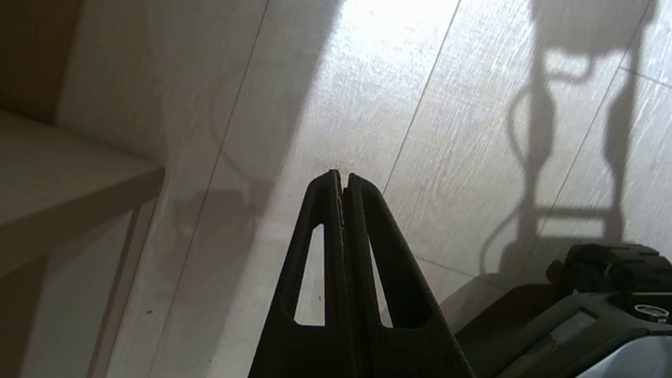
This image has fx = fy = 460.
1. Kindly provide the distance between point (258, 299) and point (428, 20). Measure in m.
0.36
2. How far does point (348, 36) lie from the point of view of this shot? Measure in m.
0.49
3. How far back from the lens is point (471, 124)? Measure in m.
0.52
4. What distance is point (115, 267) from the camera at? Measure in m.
0.44
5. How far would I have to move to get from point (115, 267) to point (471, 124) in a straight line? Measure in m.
0.40
